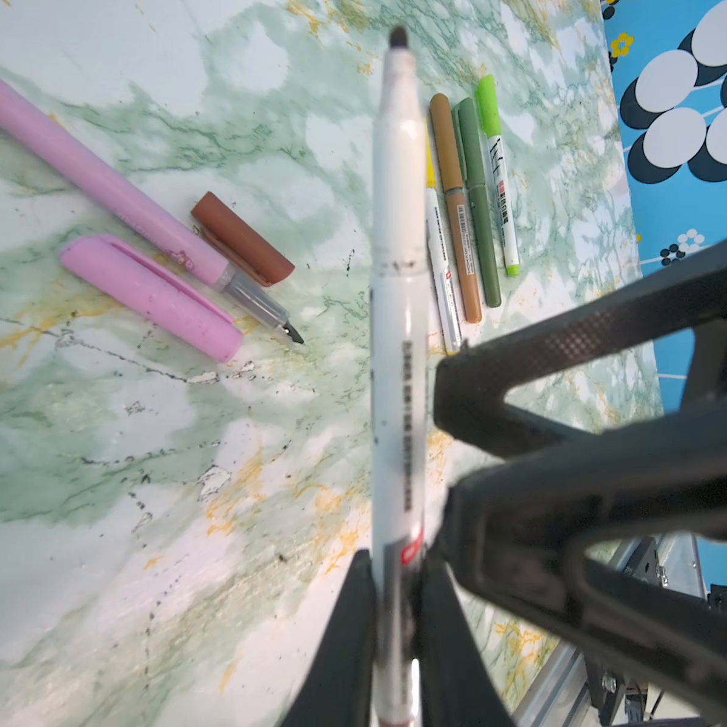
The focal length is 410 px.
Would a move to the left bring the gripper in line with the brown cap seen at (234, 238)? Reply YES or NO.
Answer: YES.
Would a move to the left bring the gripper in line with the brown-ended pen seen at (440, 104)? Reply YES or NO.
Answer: NO.
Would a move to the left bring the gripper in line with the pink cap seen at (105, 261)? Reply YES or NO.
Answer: YES.
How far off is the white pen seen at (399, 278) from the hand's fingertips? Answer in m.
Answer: 0.067 metres.
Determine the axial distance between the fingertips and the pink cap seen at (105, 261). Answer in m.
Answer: 0.062 metres.
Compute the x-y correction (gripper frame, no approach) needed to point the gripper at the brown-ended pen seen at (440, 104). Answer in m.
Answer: Right by 0.032 metres, up by 0.095 metres.
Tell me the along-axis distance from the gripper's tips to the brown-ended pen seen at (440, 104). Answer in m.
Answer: 0.237 metres.
